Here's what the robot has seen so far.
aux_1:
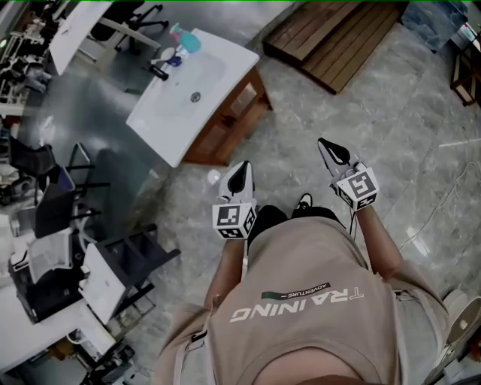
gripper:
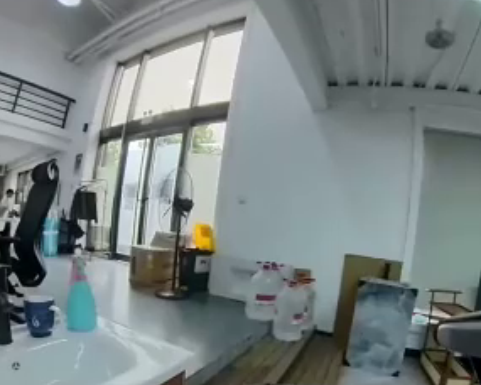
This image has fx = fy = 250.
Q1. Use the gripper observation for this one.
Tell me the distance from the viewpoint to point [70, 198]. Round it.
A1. 5.1 meters.

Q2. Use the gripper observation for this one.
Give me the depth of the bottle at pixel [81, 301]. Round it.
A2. About 0.6 meters.

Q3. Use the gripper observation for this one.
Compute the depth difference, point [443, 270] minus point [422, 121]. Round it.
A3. I'd say -0.4 meters.

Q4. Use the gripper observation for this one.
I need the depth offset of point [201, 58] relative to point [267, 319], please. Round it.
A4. 2.4 meters more distance.

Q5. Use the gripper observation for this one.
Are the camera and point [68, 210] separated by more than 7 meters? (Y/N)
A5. N

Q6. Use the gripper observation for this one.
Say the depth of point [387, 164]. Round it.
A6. That's 2.5 meters.

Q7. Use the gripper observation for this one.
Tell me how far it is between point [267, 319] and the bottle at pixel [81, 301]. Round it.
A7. ~1.8 meters

